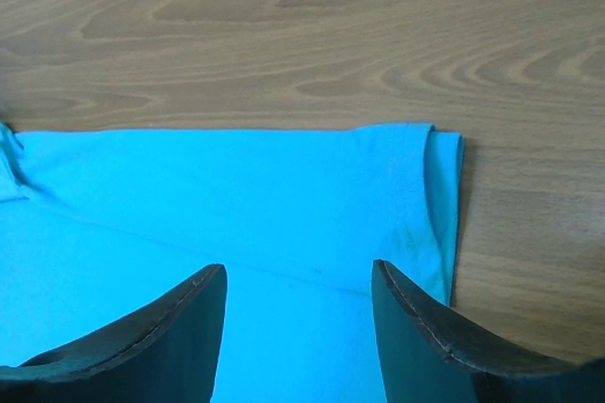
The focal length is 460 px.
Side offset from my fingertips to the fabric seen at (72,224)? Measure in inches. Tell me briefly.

Best guess: 8in left.

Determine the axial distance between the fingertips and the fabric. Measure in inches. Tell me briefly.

7in more.

